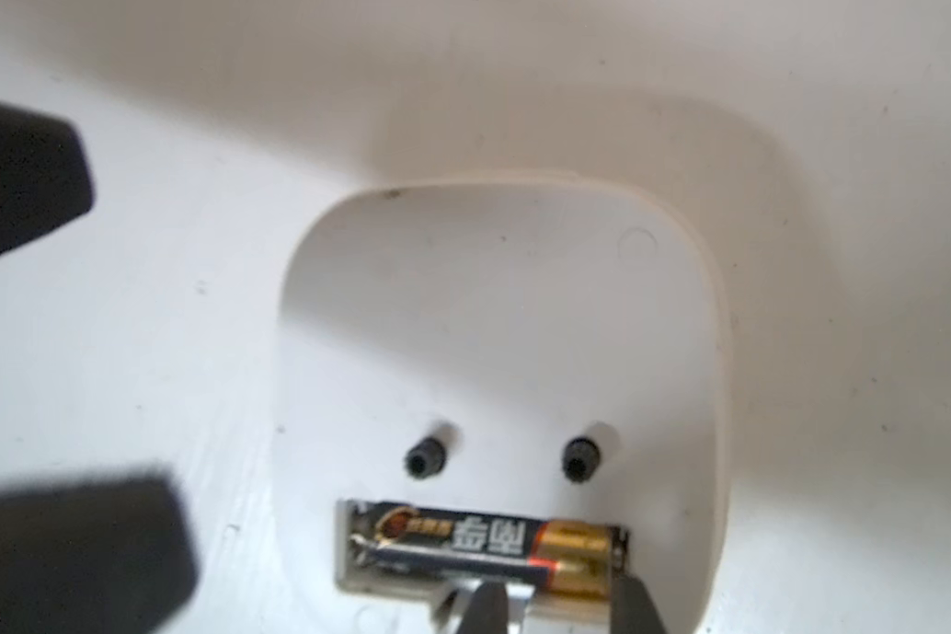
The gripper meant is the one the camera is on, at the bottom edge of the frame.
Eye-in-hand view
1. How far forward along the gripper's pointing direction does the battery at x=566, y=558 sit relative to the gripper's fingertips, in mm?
Approx. 27 mm.
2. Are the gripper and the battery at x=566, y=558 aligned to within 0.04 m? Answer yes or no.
Yes
